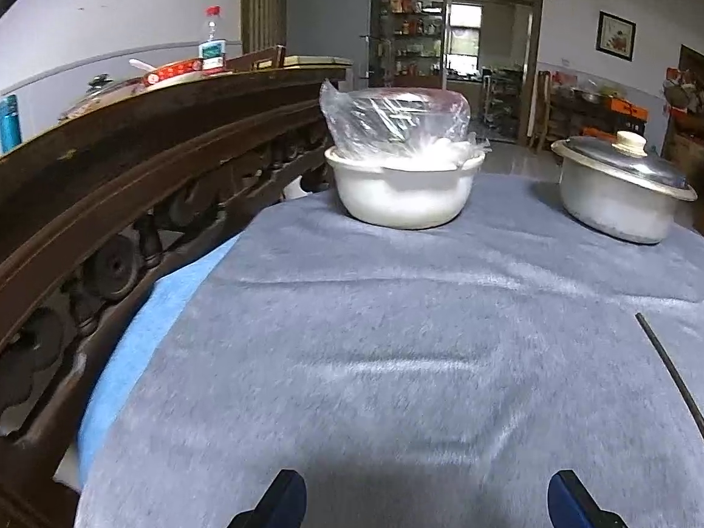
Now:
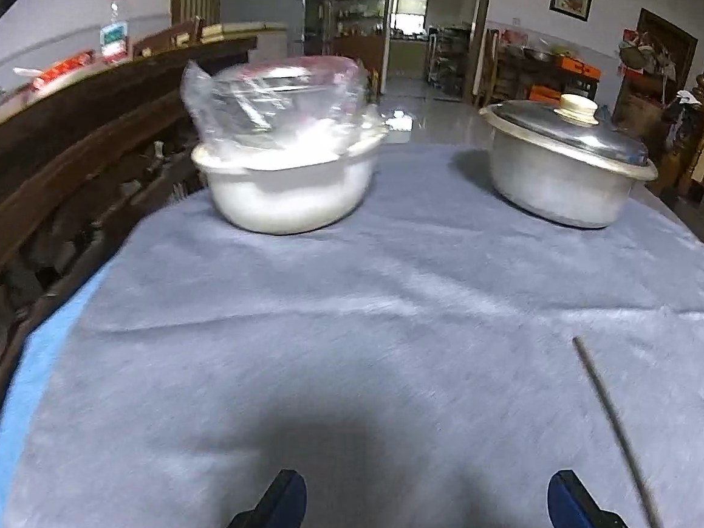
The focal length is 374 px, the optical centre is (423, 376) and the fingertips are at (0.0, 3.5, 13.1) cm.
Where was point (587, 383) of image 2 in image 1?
[649, 343]
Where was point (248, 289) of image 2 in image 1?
[380, 262]
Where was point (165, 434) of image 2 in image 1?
[313, 351]
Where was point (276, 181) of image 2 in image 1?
[404, 181]
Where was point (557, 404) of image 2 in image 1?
[628, 353]
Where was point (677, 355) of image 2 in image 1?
out of view
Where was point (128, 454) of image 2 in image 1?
[273, 366]
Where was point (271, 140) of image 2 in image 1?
[401, 149]
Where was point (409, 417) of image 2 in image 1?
[523, 350]
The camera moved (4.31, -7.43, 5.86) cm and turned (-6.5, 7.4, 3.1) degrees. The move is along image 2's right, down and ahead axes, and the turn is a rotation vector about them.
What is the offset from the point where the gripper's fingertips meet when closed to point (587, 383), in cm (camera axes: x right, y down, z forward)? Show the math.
In image 1: (649, 343)
Lens distortion: too large to triangulate
Estimated depth ≈ 23.7 cm
Right of the camera ≈ 11.2 cm
Down from the camera ≈ 0.5 cm
Offset = (right, down, depth) - fingertips = (11.2, 0.5, 23.7) - (0.0, 3.5, 13.1) = (11.2, -3.0, 10.6) cm
Between the fingers? no
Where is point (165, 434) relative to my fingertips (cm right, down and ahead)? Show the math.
In image 1: (313, 351)
Lens distortion: too large to triangulate
Estimated depth ≈ 17.8 cm
Right of the camera ≈ -15.1 cm
Down from the camera ≈ 3.4 cm
Offset = (right, down, depth) - fingertips = (-15.1, 3.4, 17.8) - (0.0, 3.5, 13.1) = (-15.1, -0.1, 4.7) cm
Between the fingers? no
